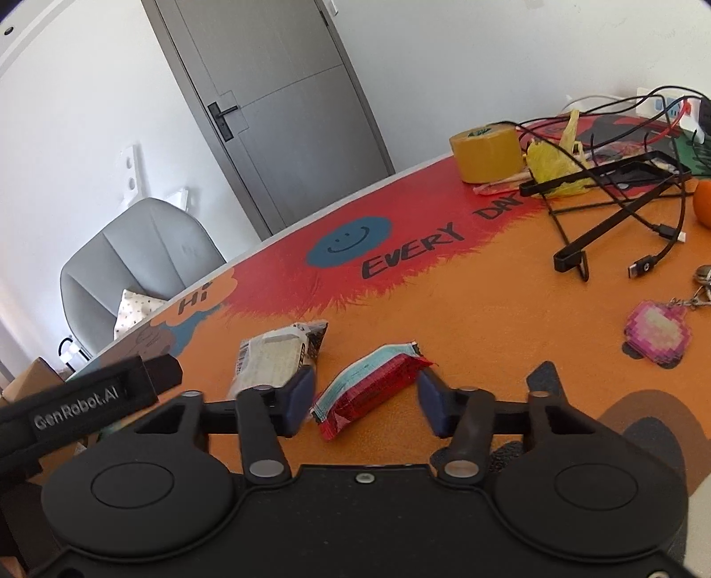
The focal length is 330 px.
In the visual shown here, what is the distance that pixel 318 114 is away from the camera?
157.8 cm

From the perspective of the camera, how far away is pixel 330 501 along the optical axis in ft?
0.161

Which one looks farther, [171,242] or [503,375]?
[171,242]

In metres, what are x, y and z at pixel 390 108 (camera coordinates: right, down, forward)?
(0.120, -0.869, 1.389)

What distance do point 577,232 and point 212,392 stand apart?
12.01 inches

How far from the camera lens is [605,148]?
26.3cm

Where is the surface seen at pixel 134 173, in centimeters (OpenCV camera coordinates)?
(-119.3, -61.9, 133.3)

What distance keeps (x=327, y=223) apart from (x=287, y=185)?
1456 millimetres

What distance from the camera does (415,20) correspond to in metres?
0.793

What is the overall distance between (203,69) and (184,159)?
501 millimetres

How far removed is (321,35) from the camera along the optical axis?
136.2 cm

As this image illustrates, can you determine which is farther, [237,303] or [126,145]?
[126,145]

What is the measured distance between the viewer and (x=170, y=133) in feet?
4.471

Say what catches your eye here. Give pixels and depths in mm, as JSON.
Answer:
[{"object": "desk", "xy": [489, 320], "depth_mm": 186}, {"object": "white snack pack", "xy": [276, 358], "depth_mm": 187}, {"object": "red snack bar", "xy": [371, 389], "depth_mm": 163}]

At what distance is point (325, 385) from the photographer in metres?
0.195

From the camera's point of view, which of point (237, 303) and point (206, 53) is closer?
point (237, 303)

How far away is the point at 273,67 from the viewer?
4.528 feet

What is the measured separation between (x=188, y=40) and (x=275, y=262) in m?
1.691
